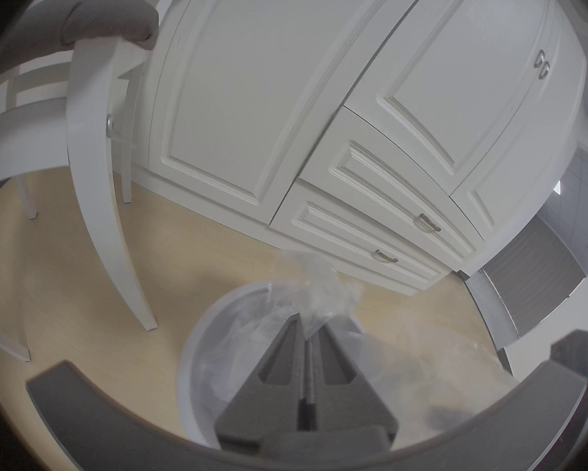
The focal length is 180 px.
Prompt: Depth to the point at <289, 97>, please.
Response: Depth: 28.7 centimeters.

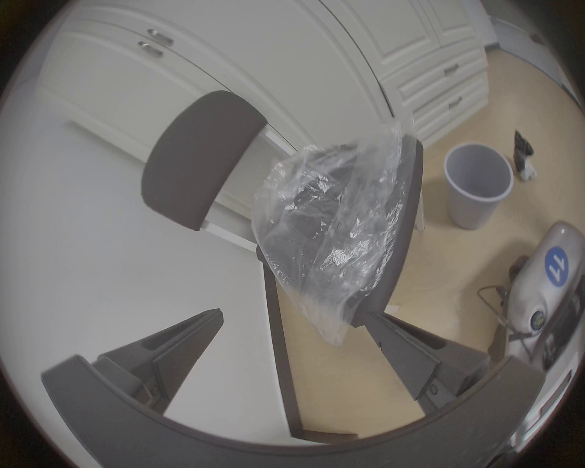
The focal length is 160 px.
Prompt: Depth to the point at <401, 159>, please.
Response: Depth: 20.1 centimeters.

